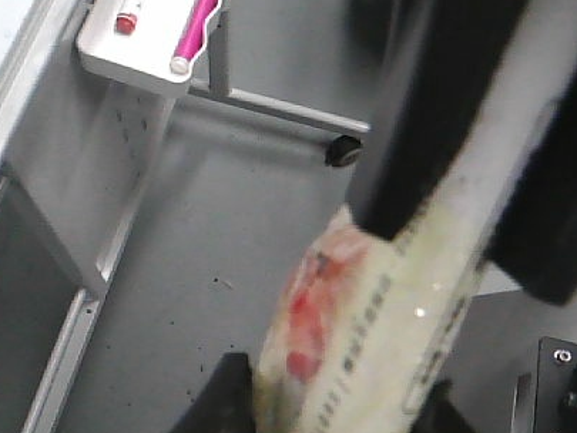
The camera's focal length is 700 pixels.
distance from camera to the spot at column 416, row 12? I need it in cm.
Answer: About 7.5 centimeters
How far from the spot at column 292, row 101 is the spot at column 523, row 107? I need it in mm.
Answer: About 1269 millimeters
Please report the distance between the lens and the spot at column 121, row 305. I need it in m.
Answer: About 1.171 meters
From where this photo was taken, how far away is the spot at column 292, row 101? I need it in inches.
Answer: About 52.4 inches
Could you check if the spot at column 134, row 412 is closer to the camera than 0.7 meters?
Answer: No
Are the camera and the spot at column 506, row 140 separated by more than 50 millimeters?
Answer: Yes
